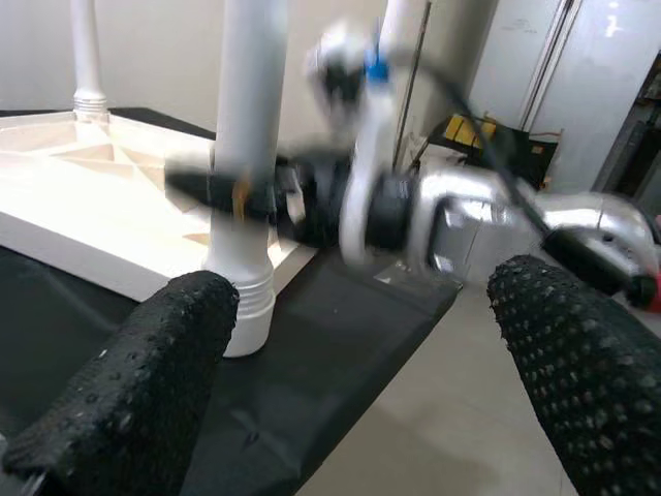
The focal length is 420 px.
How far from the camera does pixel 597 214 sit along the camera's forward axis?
201mm

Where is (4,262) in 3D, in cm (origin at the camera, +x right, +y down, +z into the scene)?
(-25.8, 1.2, 32.8)

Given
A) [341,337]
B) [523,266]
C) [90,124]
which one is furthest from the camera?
[90,124]

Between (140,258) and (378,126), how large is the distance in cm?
21.0

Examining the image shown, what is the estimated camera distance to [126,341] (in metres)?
0.07

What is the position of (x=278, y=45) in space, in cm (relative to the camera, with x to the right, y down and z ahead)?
(-2.9, -10.7, 22.4)

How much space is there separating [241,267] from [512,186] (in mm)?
164

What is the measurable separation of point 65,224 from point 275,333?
0.20m

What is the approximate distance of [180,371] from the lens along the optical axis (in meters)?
0.07

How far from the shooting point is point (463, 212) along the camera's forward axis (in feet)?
0.72

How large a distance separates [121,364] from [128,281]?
283 millimetres

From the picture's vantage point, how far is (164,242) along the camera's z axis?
0.35 metres

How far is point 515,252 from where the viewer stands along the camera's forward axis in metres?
0.21

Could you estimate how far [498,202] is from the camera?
0.21 metres

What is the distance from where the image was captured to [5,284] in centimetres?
30.7

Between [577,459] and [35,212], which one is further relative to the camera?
[35,212]

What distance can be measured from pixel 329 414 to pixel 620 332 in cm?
22.3

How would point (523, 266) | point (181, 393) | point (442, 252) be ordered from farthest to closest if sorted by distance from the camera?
1. point (442, 252)
2. point (523, 266)
3. point (181, 393)

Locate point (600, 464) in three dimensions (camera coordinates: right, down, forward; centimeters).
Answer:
(4.1, 3.3, 6.4)

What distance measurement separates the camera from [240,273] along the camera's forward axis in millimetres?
268

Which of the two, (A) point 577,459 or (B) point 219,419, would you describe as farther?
(B) point 219,419

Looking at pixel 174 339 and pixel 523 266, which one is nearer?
pixel 174 339

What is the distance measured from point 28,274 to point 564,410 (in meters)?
0.37
